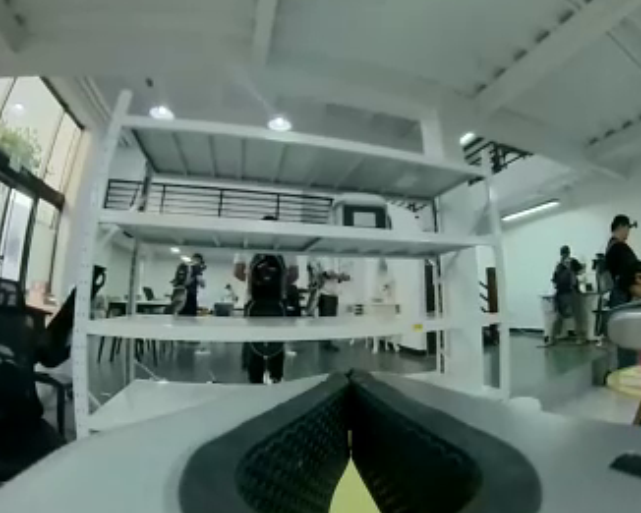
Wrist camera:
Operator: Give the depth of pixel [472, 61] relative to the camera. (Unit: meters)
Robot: Depth: 1.85 meters.
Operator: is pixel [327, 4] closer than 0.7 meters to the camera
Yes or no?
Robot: no
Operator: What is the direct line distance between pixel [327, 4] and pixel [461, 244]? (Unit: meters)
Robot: Roughly 1.65 meters.
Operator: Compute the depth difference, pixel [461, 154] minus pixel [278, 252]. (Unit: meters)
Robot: Estimated 0.34 meters.
